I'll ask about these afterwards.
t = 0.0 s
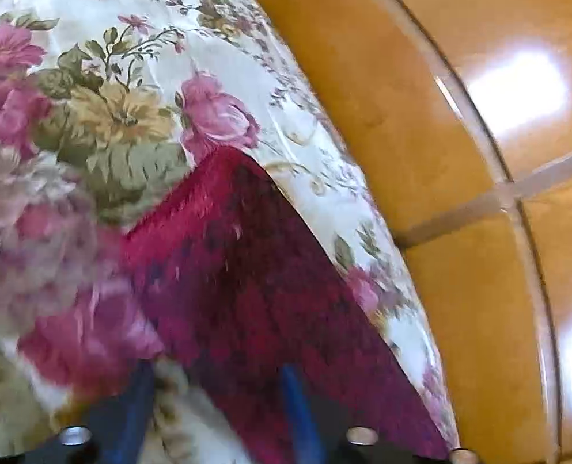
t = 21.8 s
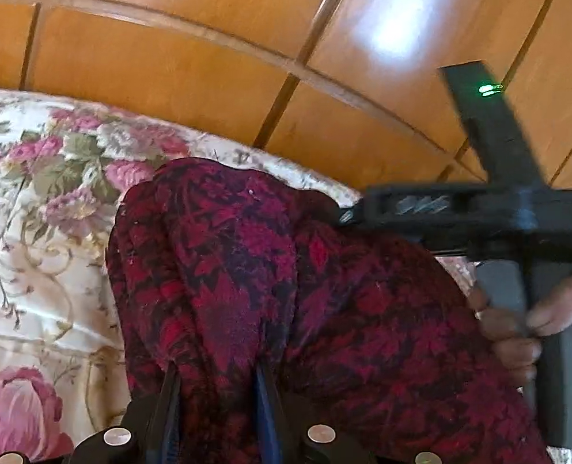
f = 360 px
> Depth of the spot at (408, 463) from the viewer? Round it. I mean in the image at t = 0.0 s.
approx. 7 centimetres
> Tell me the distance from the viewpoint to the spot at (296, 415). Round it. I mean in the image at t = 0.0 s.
approx. 9 centimetres
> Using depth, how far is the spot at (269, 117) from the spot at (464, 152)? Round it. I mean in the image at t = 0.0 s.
approx. 24 centimetres
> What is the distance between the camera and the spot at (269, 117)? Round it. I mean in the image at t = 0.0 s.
approx. 23 centimetres
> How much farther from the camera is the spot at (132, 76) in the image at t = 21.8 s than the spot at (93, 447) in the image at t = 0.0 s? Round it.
38 centimetres
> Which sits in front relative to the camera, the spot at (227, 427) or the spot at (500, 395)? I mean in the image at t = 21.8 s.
the spot at (227, 427)
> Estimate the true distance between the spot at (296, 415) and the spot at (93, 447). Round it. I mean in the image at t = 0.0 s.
approx. 6 centimetres
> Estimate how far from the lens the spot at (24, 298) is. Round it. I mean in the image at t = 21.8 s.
approx. 16 centimetres
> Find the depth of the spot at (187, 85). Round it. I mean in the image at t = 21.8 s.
approx. 48 centimetres
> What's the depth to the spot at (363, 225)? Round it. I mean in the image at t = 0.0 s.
approx. 28 centimetres
